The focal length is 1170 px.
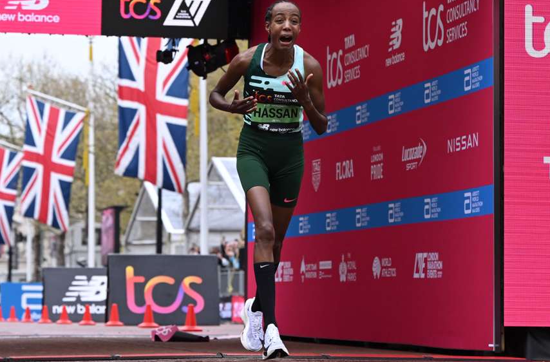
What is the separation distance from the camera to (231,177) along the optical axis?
31.6m

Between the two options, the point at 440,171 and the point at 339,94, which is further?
the point at 339,94

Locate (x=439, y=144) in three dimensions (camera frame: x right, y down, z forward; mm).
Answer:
(1492, -330, 10647)

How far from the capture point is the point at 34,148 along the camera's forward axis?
3365 cm

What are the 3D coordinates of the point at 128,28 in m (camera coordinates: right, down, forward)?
(-1.83, -1.91, 14.64)

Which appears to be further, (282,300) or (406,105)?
(282,300)

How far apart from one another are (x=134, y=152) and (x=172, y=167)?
0.83m

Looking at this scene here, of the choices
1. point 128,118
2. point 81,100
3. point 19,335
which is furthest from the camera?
point 81,100

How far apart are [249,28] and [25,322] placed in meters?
13.5

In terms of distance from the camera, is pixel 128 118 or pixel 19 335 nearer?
pixel 19 335

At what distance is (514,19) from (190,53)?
735 centimetres

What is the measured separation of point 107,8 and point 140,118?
8769 mm

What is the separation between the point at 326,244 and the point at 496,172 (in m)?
4.06

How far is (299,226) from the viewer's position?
14269 millimetres

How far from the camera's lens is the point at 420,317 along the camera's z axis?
10878 millimetres

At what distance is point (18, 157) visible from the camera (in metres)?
43.2

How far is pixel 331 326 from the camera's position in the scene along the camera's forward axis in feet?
42.7

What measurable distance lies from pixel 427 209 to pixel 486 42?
1.79m

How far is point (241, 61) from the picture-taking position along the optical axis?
7.72 meters

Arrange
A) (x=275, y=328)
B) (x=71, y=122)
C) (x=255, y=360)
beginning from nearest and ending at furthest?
(x=275, y=328) → (x=255, y=360) → (x=71, y=122)

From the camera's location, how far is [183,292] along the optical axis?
68.8 feet

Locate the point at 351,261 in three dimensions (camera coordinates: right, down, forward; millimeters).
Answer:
(825, 859, 12585)

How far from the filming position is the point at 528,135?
9595mm
